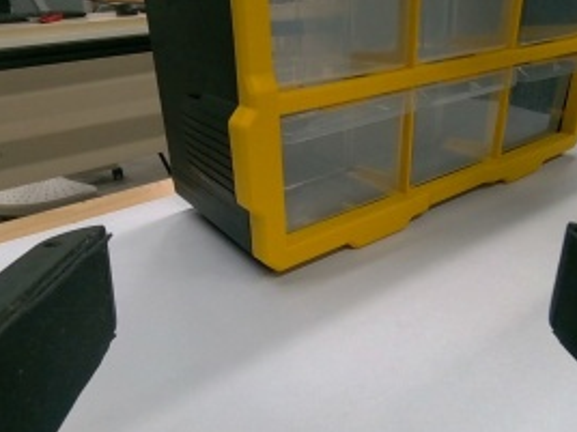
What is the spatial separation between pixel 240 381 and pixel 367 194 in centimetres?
17.4

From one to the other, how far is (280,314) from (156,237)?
0.144 meters

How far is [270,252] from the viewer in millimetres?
292

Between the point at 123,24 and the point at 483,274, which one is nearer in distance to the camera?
the point at 483,274

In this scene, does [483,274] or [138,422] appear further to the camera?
[483,274]

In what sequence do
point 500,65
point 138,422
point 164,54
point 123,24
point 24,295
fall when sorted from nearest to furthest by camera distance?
point 24,295, point 138,422, point 164,54, point 500,65, point 123,24

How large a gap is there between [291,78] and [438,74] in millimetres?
126

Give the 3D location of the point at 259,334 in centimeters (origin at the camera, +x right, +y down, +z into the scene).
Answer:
(-1.6, 6.7, 26.3)

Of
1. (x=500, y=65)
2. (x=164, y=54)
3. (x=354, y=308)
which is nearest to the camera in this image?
(x=354, y=308)

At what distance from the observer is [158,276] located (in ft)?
1.051

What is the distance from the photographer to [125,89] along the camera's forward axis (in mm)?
1476

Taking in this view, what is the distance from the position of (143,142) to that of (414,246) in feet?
4.546

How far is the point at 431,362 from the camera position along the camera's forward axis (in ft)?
0.782

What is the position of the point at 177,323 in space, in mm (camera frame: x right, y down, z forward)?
(-65, 63, 274)

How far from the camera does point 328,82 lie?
0.290 meters

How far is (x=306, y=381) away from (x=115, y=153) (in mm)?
1446

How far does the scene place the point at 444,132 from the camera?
0.380m

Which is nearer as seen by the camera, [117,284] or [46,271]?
[46,271]

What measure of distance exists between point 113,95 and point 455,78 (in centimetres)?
132.7

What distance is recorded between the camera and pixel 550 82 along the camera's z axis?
0.449 metres

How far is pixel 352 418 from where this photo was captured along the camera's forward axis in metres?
0.210

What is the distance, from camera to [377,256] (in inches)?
13.08

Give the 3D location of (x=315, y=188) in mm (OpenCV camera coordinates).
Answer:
(18, -19, 319)
